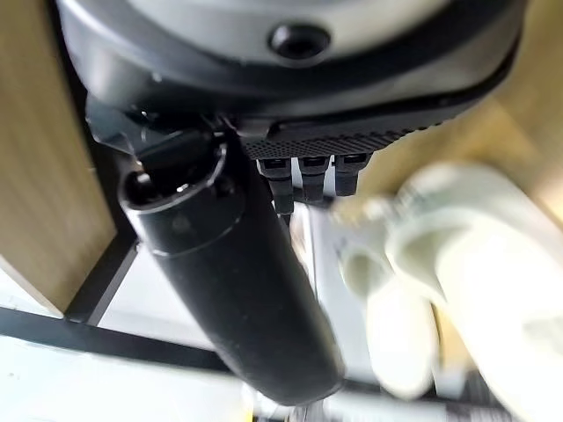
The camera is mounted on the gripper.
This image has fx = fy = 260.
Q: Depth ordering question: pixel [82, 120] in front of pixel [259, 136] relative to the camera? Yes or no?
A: no
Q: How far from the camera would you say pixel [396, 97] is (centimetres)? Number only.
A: 5.0
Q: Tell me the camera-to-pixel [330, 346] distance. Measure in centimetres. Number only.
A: 8.5
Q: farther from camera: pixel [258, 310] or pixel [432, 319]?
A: pixel [432, 319]
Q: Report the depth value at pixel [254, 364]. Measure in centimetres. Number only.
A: 7.7
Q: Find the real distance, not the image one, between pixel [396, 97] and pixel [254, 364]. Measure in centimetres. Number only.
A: 7.6
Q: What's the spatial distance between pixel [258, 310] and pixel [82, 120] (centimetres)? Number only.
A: 22.7
